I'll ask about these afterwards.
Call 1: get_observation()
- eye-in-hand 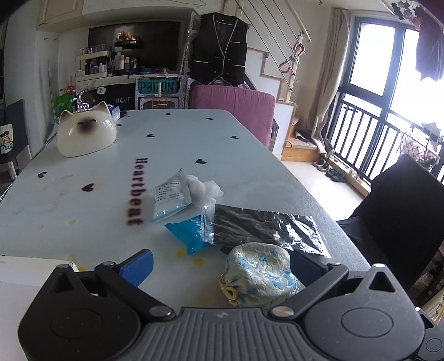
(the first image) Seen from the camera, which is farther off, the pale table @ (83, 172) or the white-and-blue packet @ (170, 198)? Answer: the pale table
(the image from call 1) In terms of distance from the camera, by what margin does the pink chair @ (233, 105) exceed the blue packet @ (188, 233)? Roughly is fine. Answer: 132cm
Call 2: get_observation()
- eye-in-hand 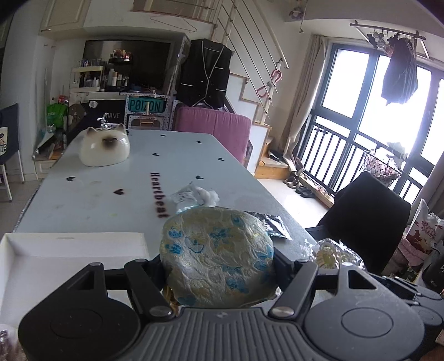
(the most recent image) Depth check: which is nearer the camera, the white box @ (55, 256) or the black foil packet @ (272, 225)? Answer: the white box
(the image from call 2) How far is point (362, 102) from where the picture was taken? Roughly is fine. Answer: 184cm
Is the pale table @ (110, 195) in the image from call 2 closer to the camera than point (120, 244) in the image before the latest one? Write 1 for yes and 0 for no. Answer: 0
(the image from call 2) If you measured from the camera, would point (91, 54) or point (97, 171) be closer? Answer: point (97, 171)
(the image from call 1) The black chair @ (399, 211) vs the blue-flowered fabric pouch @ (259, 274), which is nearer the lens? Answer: the blue-flowered fabric pouch
